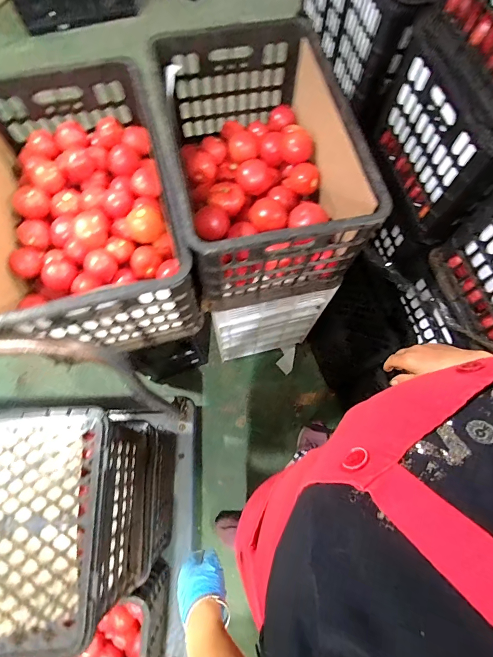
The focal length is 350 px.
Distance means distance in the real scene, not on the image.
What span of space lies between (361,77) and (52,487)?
102.7cm

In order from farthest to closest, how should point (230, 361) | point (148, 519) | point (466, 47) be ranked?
point (230, 361) → point (148, 519) → point (466, 47)

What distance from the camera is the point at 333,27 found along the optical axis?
0.837m

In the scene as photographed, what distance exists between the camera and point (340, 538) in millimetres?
221

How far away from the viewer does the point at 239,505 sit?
1.200 metres

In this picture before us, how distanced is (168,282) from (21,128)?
0.513 meters

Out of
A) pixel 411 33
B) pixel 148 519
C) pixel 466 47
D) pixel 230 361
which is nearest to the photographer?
pixel 466 47

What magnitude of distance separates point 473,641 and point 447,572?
1.06 inches

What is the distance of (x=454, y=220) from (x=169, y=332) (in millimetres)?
633

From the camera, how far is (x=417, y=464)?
223 millimetres

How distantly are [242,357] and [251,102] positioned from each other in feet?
2.721

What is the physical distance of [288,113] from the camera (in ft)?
2.681

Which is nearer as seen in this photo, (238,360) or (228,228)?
(228,228)

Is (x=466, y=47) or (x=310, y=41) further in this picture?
(x=310, y=41)

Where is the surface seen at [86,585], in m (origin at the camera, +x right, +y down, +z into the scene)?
(-0.227, 0.366, 0.492)

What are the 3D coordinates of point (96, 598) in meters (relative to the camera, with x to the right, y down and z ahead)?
(-0.215, 0.386, 0.494)

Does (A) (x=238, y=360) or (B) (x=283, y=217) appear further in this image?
(A) (x=238, y=360)

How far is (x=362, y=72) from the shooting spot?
2.559ft

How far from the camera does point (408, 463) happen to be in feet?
0.743

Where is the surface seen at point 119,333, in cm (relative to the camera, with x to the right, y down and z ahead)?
(-24.9, 1.0, 67.9)

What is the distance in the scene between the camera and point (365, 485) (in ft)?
0.713

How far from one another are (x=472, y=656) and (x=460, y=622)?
0.45 inches

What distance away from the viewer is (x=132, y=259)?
632 mm
